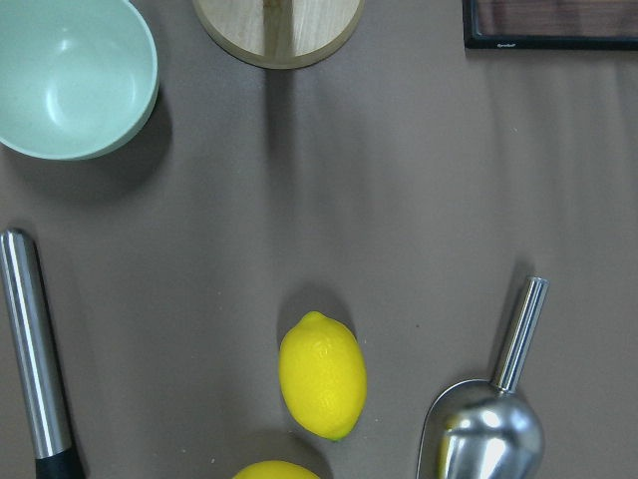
The scene depth at the surface at column 333, row 110 is 393mm.
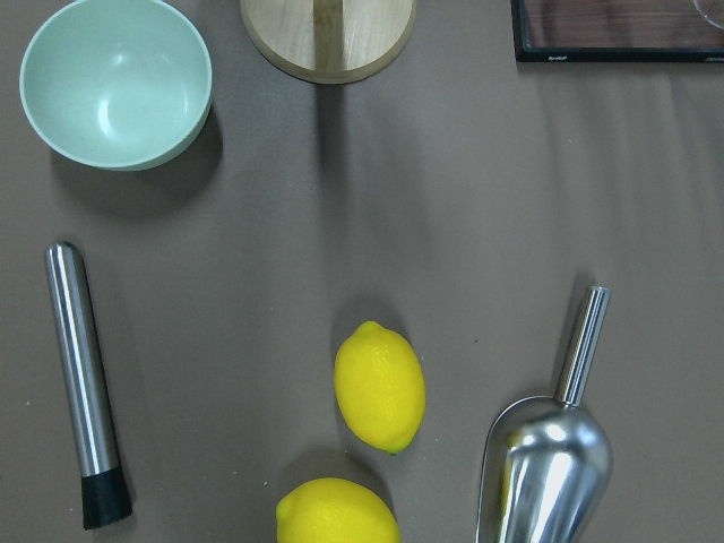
The scene depth at the surface at column 631, row 309 is 432mm.
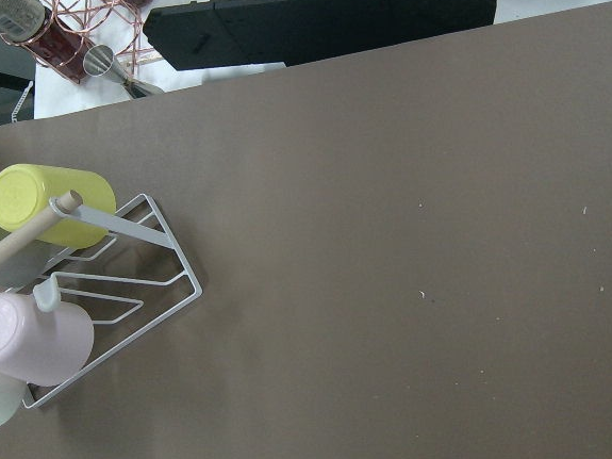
The scene depth at the surface at column 607, row 273 is 430mm.
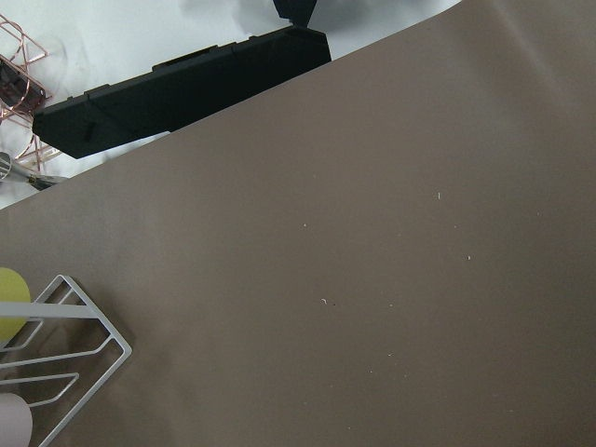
The scene depth at the surface at column 172, row 356 is 476mm.
